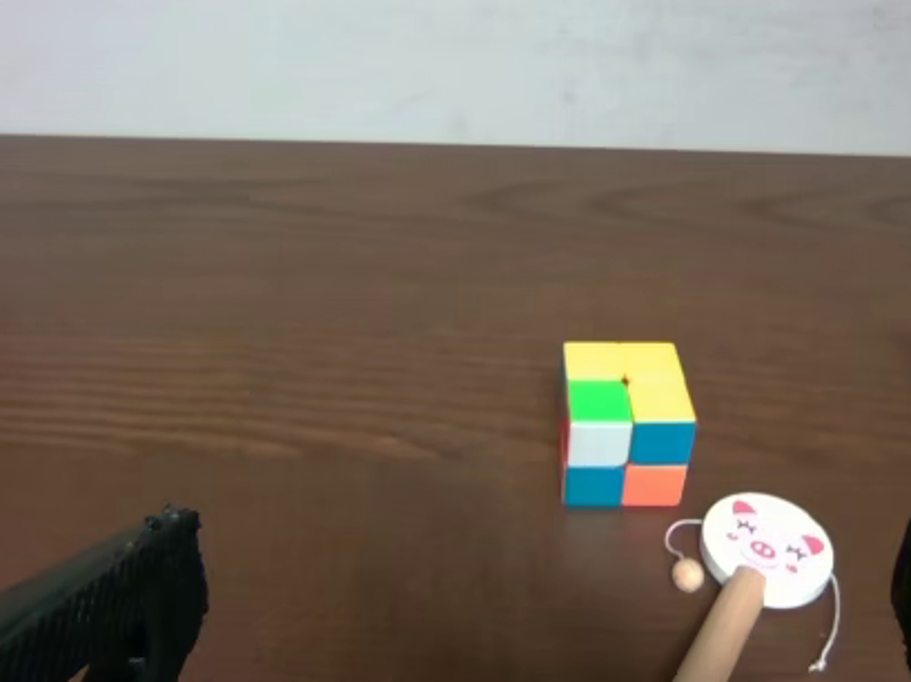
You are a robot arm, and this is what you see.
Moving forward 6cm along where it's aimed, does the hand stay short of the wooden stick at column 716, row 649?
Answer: yes
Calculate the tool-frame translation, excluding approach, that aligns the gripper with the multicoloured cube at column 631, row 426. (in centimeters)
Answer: right 3, down 10
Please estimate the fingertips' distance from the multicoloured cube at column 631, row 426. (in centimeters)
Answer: 19
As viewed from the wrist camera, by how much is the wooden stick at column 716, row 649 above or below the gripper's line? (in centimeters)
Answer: down 14
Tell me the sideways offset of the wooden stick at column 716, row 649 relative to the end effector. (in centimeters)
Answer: right 6
